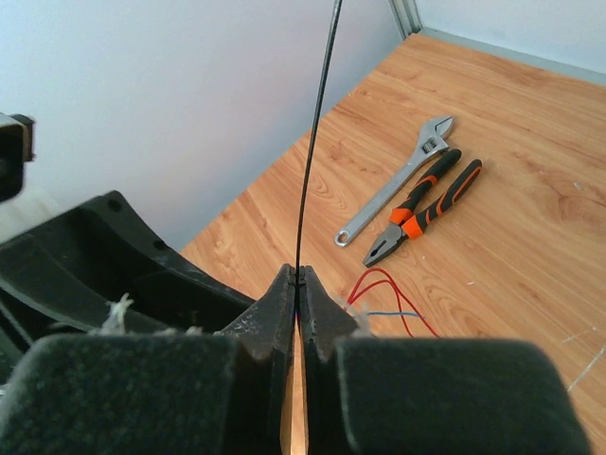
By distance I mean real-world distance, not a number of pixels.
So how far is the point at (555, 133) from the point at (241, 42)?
0.481 meters.
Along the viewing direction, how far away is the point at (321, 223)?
0.575 meters.
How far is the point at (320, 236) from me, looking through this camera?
0.563 meters.
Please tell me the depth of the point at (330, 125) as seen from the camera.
0.684 meters.
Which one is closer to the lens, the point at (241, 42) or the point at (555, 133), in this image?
The point at (555, 133).
